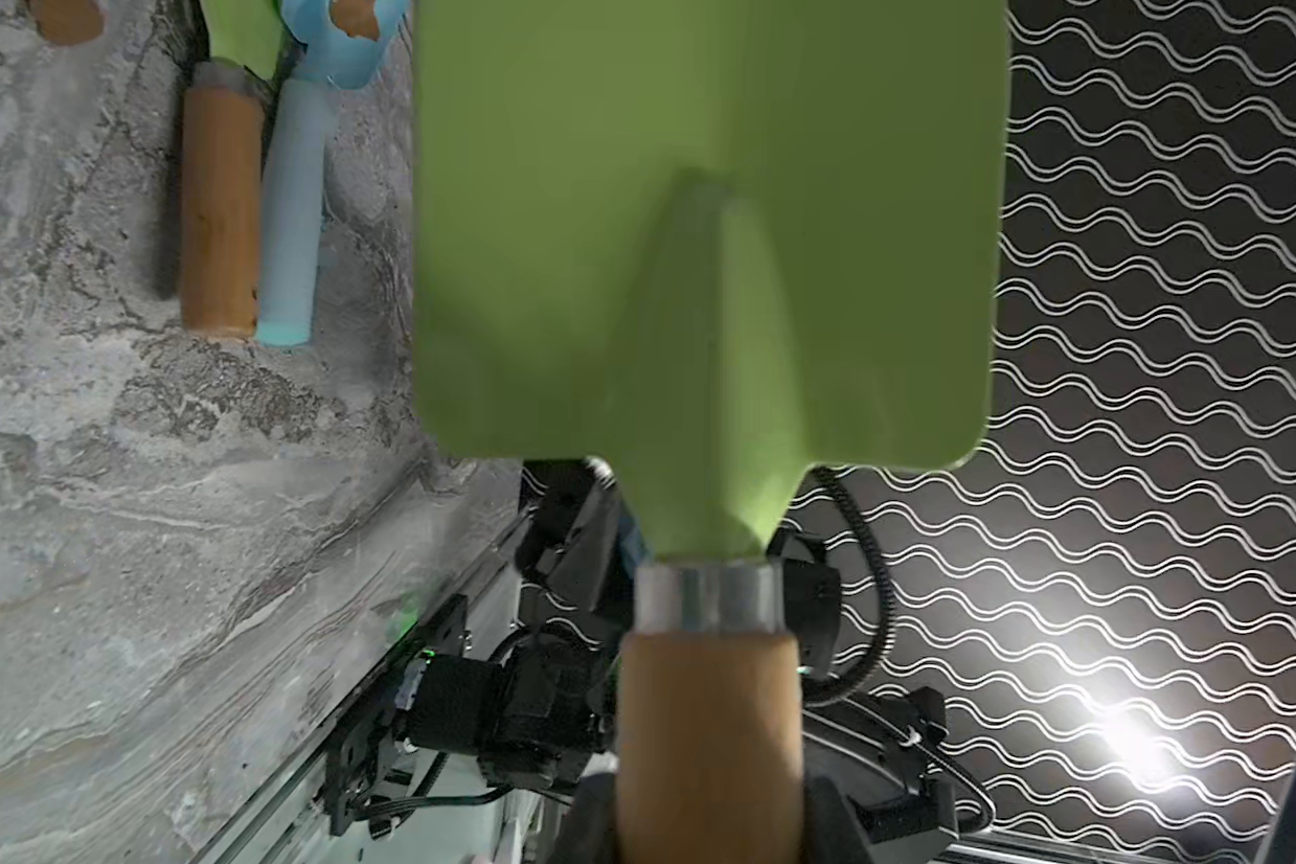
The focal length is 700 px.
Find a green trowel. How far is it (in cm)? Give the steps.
Position in the image: (713, 85)
Endpoints: (460, 455), (965, 455)
Apparent size = 965 − 460 = 505 px
True size ≈ 6.7 cm
Depth = focal length × true size / apparent size = 700 × 6.7 / 505 = 9.3 cm
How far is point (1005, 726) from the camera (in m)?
0.851
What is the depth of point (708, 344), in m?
0.090
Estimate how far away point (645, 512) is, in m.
0.090
